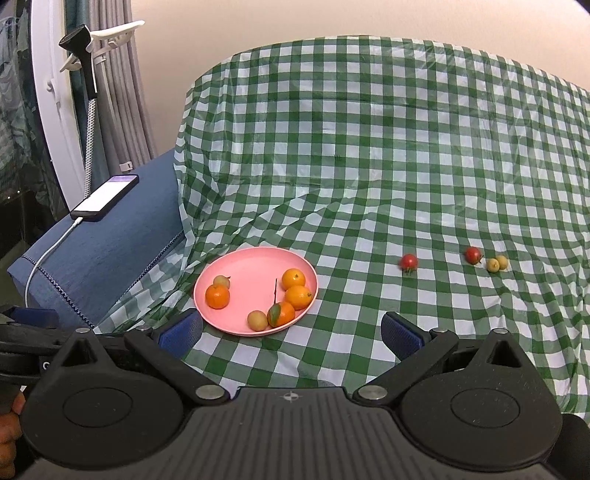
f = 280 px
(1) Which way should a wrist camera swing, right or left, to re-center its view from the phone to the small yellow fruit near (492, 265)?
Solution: right
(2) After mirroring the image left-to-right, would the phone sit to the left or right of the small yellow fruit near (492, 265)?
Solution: right
